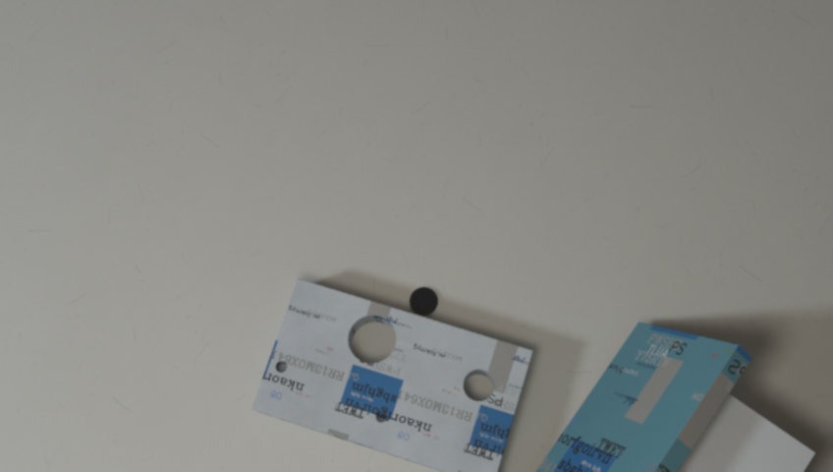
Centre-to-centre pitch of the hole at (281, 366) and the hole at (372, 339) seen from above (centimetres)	6
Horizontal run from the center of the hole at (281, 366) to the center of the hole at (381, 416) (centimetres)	7
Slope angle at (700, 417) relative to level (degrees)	29
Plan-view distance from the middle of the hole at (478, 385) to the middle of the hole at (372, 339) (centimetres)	8
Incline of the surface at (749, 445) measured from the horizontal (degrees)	0
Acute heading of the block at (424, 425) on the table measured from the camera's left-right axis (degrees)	18
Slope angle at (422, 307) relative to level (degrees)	0
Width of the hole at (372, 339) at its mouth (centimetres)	3
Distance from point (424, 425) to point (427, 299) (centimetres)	9
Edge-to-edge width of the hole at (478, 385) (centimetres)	2
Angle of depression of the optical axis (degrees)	75
